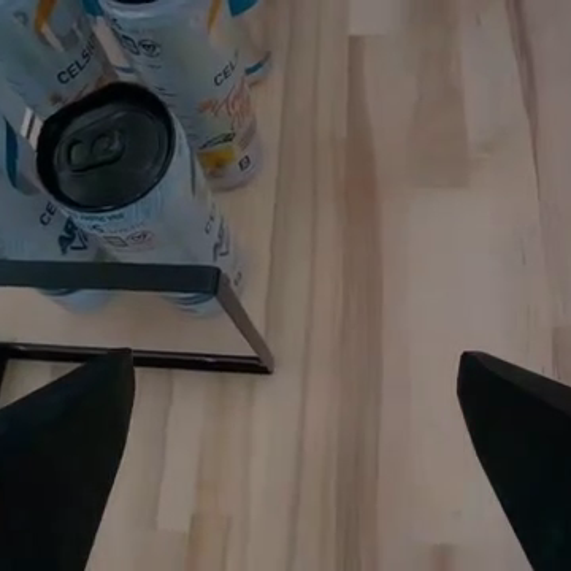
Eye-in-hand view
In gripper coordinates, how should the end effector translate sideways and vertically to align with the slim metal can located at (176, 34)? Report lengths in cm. The gripper should go 4.9 centimeters to the left and 8.5 centimeters up.
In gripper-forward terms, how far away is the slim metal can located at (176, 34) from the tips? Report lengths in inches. 6.1 inches more.
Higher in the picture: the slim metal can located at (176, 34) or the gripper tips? The slim metal can located at (176, 34) is higher in the picture.
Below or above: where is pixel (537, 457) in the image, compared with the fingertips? Pixel (537, 457) appears below the fingertips in the image.
